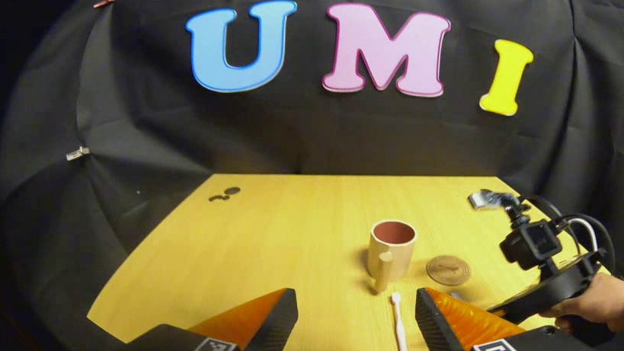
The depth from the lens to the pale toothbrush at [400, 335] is 10.2 inches.
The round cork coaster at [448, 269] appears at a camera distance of 14.7 inches.
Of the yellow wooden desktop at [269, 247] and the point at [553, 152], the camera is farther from the point at [553, 152].
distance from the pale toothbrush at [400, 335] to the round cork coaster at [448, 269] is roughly 7.3 inches
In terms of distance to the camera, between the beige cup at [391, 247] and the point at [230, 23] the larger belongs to the point at [230, 23].
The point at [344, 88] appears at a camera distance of 25.5 inches.
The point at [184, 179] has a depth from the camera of 32.2 inches.
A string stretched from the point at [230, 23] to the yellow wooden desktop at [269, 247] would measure 26.4 inches.
